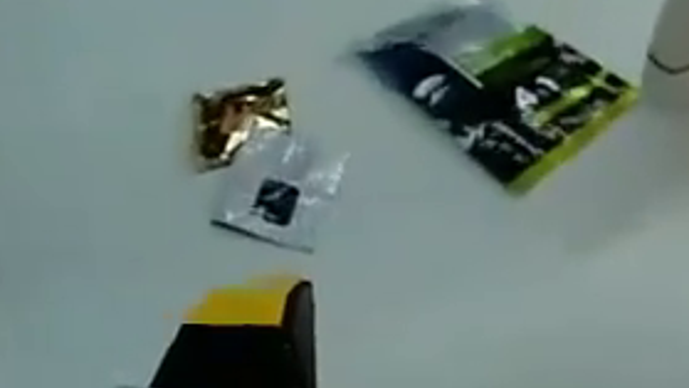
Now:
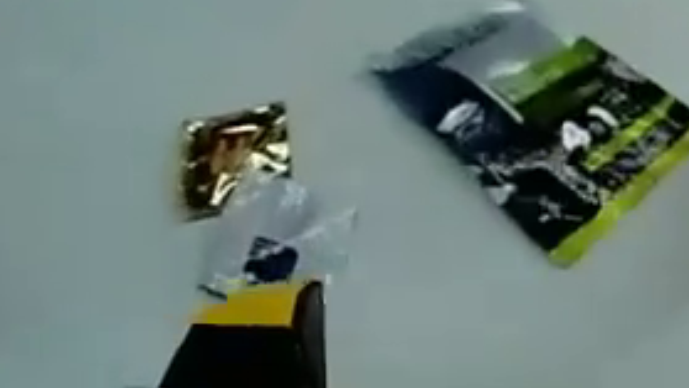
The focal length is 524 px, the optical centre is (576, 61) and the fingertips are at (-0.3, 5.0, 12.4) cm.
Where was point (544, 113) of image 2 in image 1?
[500, 81]
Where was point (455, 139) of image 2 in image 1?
[427, 102]
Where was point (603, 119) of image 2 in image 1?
[549, 86]
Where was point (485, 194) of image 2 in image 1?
[453, 142]
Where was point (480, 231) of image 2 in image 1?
[449, 171]
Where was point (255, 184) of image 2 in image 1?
[261, 140]
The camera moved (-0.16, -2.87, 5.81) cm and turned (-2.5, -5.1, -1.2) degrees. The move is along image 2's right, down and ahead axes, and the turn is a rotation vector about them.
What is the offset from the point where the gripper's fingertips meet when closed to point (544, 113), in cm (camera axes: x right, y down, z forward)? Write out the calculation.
Match in image 1: (500, 81)
Lens distortion: small
With the camera's turn undone = (500, 81) rotated by (2.5, 5.1, 1.2) degrees = (547, 57)
Disparity in y = 57 − 113 = -56 px
Pixels from centre = 57 − 61 = -4 px
Depth = (focal length × move down − pixels from centre × move ahead) / disparity = (524 × (-2.87) − (-4) × 5.81) / (-56) = (-1503.88 − (-23.24)) / (-56) = -1480.64 / (-56) = 26.4 cm
Right of the camera = (x − centre x) × depth / focal length = (544 − 576) × 26.4 / 524 = -1.6 cm
Down from the camera = (y − centre y) × depth / focal length = (113 − 61) × 26.4 / 524 = 2.6 cm
Offset = (right, down, depth) − fingertips = (-1.6, 2.6, 26.4) − (-0.3, 5.0, 12.4) = (-1.3, -2.4, 14.0) cm
Between the fingers? no
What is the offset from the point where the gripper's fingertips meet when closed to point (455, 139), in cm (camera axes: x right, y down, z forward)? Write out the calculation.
Match in image 1: (427, 102)
Lens distortion: small
With the camera's turn undone = (427, 102) rotated by (2.5, 5.1, 1.2) degrees = (476, 76)
Disparity in y = 76 − 139 = -63 px
Pixels from centre = 76 − 61 = 15 px
Depth = (focal length × move down − pixels from centre × move ahead) / disparity = (524 × (-2.87) − 15 × 5.81) / (-63) = (-1503.88 − 87.15) / (-63) = -1591.03 / (-63) = 25.3 cm
Right of the camera ≈ -6.0 cm
Down from the camera ≈ 3.8 cm
Offset = (right, down, depth) − fingertips = (-6.0, 3.8, 25.3) − (-0.3, 5.0, 12.4) = (-5.7, -1.2, 12.9) cm
Between the fingers? no
